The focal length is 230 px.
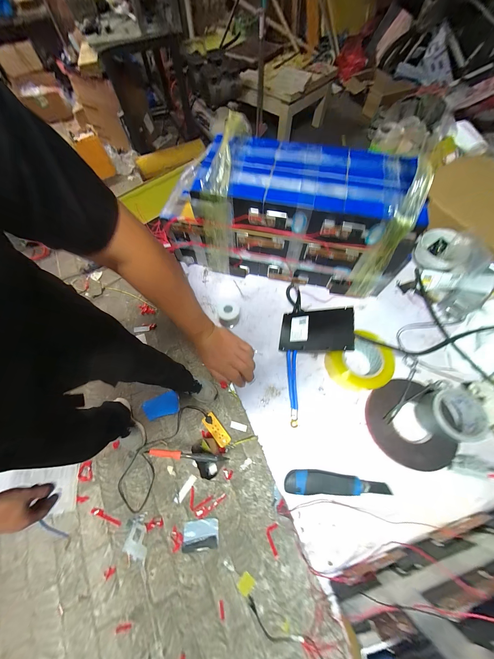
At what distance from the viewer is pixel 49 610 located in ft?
2.877

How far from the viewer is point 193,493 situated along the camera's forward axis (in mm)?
1036

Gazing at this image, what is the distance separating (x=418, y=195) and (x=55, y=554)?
5.638 ft

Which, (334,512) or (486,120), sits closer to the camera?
(334,512)

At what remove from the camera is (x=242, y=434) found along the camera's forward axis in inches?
44.15

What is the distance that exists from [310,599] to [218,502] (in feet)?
1.619

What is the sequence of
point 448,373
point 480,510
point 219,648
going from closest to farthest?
point 480,510 → point 448,373 → point 219,648

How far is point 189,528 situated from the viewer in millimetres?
979

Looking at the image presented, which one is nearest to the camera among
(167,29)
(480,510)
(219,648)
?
(480,510)

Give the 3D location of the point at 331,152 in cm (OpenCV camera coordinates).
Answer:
(18.0, -37.8, 48.0)

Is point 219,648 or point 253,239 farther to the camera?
point 219,648

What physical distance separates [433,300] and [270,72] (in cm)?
216.9

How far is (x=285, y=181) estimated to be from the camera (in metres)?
0.449

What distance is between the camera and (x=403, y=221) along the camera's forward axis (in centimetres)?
39.8

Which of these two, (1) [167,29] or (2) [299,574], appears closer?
(2) [299,574]

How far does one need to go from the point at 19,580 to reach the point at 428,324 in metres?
1.762

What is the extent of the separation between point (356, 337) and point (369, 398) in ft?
0.435

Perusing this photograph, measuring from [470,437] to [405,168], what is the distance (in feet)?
1.708

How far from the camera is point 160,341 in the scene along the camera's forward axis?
1327 mm

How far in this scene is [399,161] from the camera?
45.9 cm

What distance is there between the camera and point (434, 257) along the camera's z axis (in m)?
0.592

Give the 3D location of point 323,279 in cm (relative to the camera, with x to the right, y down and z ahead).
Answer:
(19.9, -13.1, 58.7)

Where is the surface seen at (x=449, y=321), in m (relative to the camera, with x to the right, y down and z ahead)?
(0.504, -0.021, 0.560)
